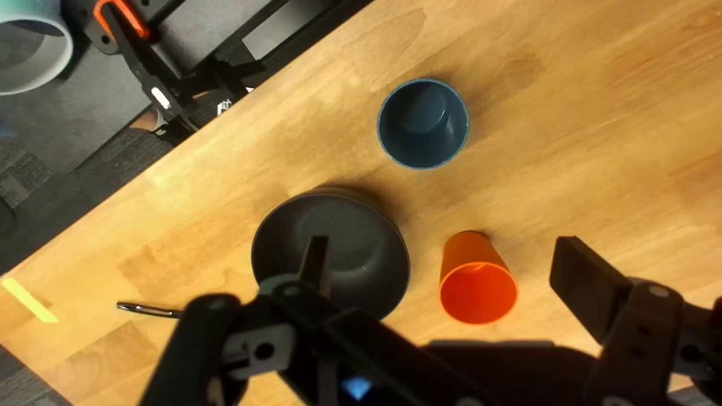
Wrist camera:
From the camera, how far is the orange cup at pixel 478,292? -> around 46.1 centimetres
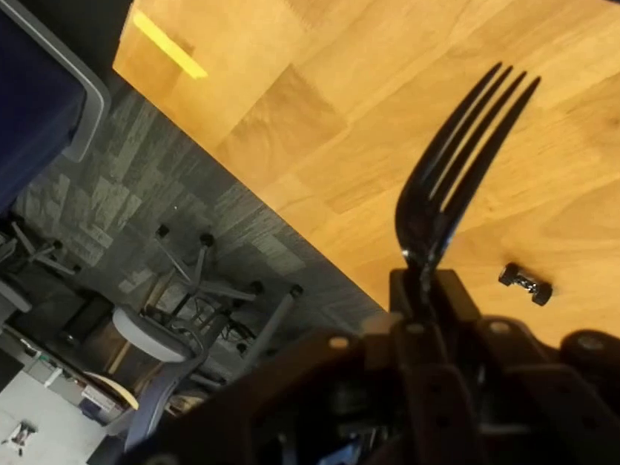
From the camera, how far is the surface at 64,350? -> around 512.4 centimetres
